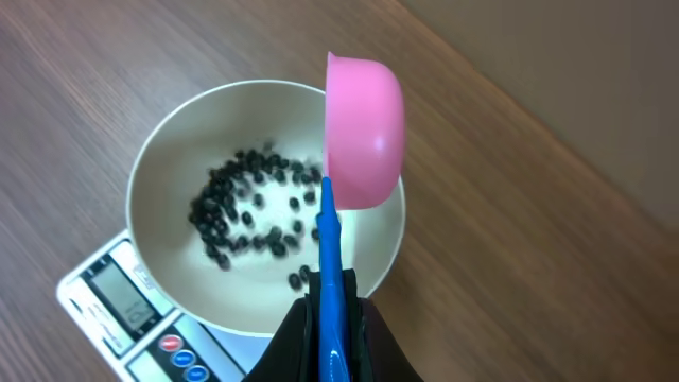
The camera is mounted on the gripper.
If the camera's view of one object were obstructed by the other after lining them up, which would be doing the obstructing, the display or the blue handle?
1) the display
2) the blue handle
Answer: 2
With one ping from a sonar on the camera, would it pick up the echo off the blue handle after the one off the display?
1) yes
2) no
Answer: 2
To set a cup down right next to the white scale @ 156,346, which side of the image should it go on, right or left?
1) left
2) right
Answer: 1
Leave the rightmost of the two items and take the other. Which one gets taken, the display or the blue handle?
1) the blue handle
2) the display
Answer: 2
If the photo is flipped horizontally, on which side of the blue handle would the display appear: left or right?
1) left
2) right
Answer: 2
